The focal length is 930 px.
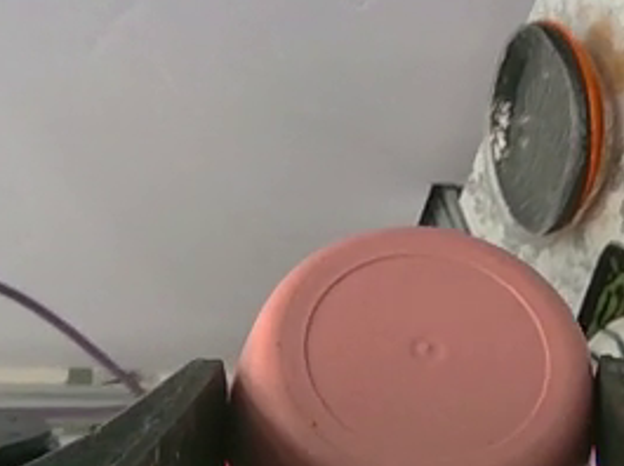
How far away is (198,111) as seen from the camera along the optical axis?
825mm

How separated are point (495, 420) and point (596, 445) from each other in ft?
0.054

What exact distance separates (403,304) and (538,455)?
31 mm

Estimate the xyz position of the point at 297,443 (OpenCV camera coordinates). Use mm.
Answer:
(-2, 28, 124)

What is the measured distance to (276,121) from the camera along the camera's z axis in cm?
83.9

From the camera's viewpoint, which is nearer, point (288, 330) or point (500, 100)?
point (288, 330)

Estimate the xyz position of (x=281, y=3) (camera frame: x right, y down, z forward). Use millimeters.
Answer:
(-23, -187, 767)

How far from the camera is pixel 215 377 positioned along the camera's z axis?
133 mm

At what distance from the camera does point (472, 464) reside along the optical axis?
12.1cm

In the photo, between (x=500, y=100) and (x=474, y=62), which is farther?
(x=474, y=62)

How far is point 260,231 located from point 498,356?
792mm

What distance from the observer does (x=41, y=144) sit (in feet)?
2.730

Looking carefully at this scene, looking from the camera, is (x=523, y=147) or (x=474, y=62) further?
(x=474, y=62)

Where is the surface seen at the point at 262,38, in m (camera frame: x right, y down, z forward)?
(-0.039, -0.161, 0.786)

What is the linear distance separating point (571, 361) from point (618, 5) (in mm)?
538

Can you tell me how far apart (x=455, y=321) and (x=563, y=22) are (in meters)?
0.599

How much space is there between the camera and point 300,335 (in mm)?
136

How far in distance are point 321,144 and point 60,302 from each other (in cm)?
31.2

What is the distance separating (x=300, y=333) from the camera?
0.136 m

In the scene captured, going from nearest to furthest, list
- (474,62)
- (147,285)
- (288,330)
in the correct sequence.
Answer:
(288,330)
(474,62)
(147,285)

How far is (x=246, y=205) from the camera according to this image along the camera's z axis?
0.899m

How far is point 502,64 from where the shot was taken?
68.4 centimetres

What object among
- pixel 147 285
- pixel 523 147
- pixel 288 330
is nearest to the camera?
pixel 288 330
